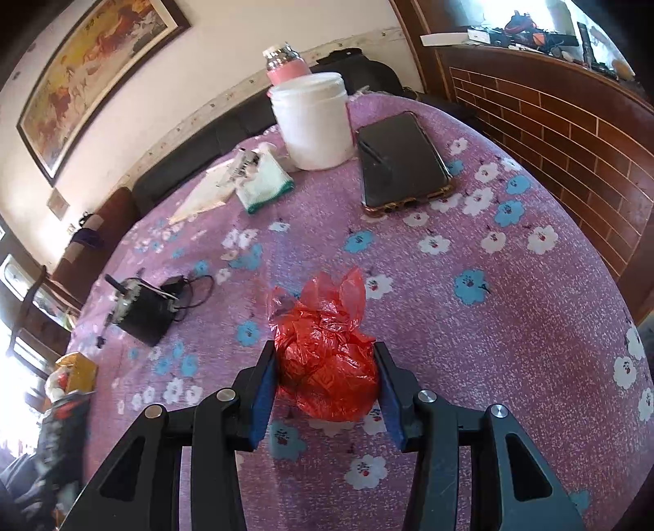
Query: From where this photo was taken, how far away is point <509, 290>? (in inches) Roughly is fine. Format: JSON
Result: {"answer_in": 4}
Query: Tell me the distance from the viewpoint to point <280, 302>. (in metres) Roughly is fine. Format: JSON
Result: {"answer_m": 0.11}
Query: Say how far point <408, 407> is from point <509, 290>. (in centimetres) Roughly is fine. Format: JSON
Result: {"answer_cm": 9}
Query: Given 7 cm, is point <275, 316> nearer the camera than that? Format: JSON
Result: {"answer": false}
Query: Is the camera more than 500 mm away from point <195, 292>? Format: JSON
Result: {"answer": false}
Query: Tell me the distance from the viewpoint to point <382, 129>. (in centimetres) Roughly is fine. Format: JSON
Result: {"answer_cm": 24}
